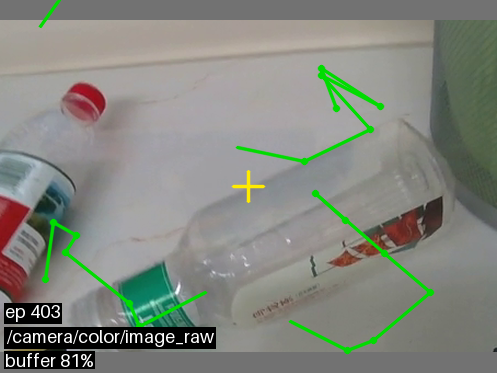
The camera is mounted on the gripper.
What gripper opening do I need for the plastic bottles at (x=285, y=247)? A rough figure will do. 66 millimetres.
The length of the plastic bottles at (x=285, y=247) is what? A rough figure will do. 202 millimetres.
